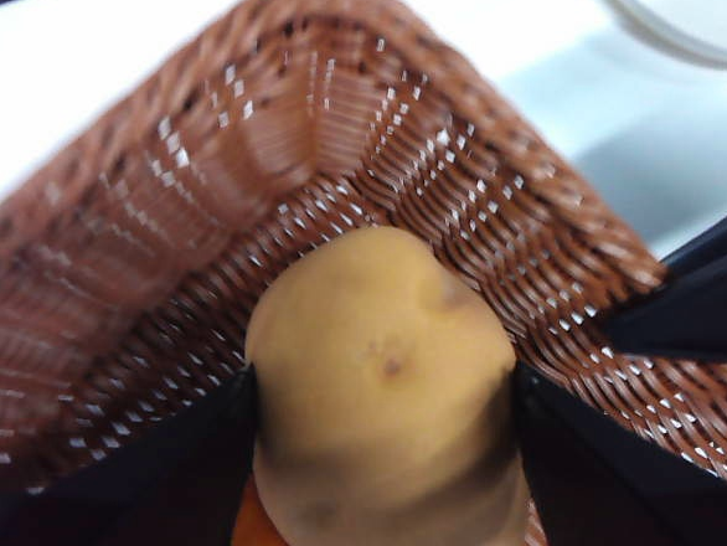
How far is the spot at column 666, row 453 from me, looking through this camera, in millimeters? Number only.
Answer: 88
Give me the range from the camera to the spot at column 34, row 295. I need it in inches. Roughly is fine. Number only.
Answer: 8
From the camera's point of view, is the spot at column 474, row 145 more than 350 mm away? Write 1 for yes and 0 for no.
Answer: 0
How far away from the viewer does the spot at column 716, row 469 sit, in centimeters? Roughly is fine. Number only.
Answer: 21
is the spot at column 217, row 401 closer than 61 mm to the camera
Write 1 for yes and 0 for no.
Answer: 0
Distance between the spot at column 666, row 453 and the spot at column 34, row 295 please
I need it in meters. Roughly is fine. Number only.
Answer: 0.20
